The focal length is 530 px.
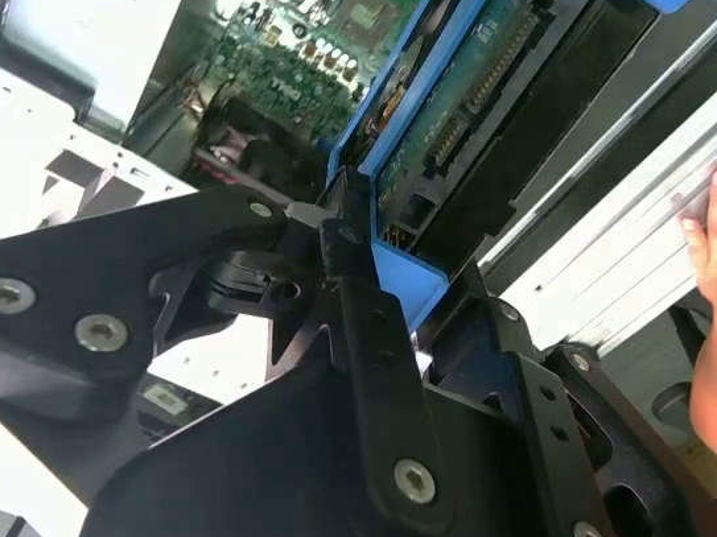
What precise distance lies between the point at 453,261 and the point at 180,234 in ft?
0.23

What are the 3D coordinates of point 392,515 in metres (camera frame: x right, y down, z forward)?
(0.004, 0.029, 0.062)

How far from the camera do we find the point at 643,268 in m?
0.55

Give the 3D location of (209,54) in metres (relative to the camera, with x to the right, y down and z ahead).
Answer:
(-0.122, -0.175, 0.422)

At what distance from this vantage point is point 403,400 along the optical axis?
78mm

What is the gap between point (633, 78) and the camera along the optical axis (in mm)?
307

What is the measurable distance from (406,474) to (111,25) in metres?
0.30

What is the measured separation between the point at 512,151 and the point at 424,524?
8.7cm

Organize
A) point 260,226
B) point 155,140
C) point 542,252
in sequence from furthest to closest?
point 155,140 → point 542,252 → point 260,226

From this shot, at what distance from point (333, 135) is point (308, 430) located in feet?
1.34

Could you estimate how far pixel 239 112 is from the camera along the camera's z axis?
39.0 cm

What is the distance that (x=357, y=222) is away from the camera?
0.13m

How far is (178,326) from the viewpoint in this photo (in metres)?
0.10

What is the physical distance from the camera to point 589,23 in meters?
0.10

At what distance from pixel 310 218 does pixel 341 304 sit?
0.04 meters

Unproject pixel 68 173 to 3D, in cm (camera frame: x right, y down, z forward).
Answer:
(-26.1, -8.6, 46.9)

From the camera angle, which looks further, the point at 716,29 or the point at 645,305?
the point at 645,305

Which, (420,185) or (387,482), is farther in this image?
(420,185)

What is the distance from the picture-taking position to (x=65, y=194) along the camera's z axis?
51.6 cm

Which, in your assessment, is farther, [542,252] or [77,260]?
[542,252]

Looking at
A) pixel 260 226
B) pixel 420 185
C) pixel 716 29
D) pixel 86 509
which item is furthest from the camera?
pixel 716 29

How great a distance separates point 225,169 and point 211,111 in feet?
0.25

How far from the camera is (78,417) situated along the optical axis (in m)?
0.07
